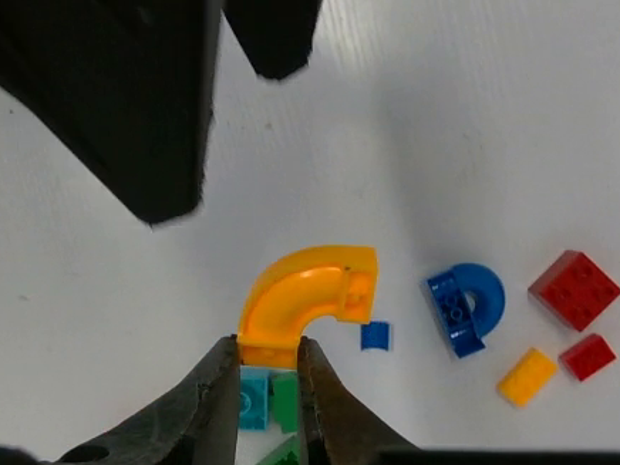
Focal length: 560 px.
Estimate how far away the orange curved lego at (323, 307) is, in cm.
13.2
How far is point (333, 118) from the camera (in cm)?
31.2
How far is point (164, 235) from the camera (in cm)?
32.6
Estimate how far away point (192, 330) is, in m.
0.33
